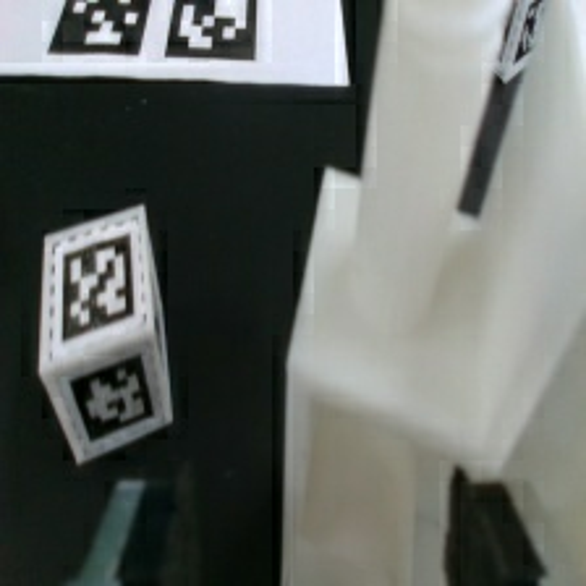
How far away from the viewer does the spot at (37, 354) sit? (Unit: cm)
14.9 cm.
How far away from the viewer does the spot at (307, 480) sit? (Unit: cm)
8.2 cm.
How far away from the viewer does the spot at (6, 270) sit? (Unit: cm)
16.3 cm.
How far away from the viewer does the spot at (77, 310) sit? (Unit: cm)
12.0 cm.
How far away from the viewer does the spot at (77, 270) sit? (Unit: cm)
12.5 cm.
